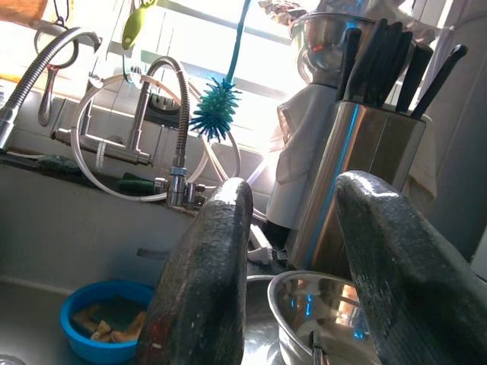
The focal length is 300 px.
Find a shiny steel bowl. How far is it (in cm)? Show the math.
Position in the image: (318, 32)
Edge pixels: (323, 83), (334, 14)
Size in the image = √((334 − 323)² + (83 − 14)²) = 70 px
True size ≈ 9.4 cm
Distance = focal length × true size / size in the image = 300 × 9.4 / 70 = 40.3 cm
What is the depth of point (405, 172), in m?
0.358
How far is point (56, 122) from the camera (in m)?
0.566
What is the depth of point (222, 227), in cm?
6.5
